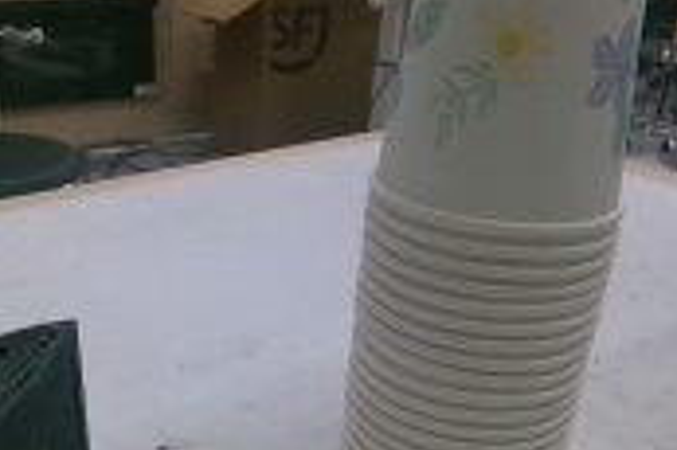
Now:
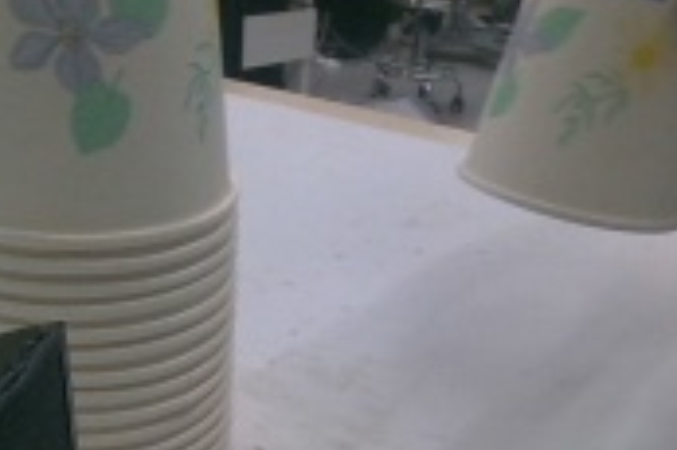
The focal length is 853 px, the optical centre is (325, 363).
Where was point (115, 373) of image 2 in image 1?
[503, 355]
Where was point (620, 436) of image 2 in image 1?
out of view
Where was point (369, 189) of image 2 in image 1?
[654, 237]
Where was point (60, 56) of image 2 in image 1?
[523, 105]
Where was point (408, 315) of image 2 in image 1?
out of view
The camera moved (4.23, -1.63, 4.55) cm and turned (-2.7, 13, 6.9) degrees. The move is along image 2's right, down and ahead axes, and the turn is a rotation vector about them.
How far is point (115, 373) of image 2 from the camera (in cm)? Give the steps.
Same point in image 1: (503, 355)
Lens distortion: small
With the camera's turn undone = (503, 355) rotated by (2.7, -13, -6.9) degrees = (303, 306)
Parallax in x = 303 - 115 = 188 px
Pixels from centre = 303 - 325 = -22 px
Depth = (focal length * move right - pixels from centre * move ahead) / parallax = (853 * 4.23 - (-22) * 4.55) / 188 = (3608.19 - (-100.1)) / 188 = 3708.29 / 188 = 19.7 cm
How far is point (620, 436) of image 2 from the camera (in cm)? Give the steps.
Same point in image 1: out of view, so can't triangulate
Estimated depth: about 29.8 cm
